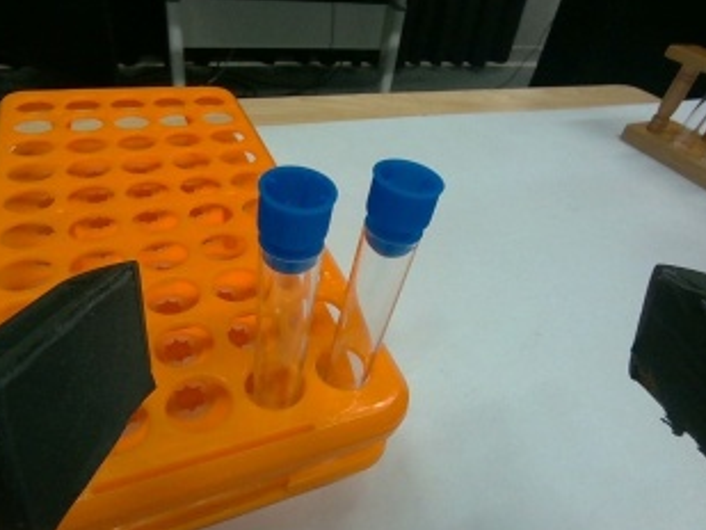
the spot at <318, 81> depth value ... 2.130 metres.
true distance the spot at <142, 234> to the spot at <318, 81> ... 2.090 metres.
d_depth(the spot at <650, 60>, the spot at <142, 234>) ... 1.065 metres.
the spot at <428, 320> range from camera ... 0.248 metres.
